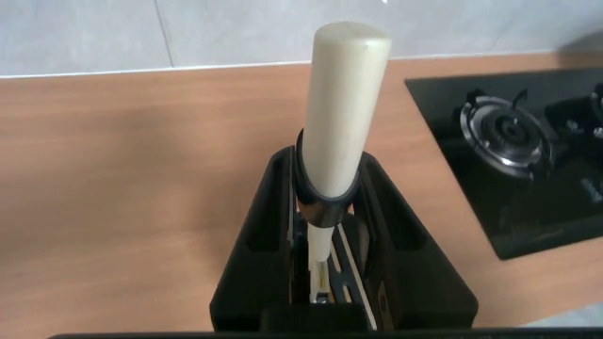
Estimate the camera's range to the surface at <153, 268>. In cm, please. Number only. 42.6
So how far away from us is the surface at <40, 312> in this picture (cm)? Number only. 38.1
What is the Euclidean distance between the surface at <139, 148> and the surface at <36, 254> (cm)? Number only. 21.0
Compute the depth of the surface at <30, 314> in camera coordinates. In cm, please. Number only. 37.7
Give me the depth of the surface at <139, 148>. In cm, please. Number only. 52.0
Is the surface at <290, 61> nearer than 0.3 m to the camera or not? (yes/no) No
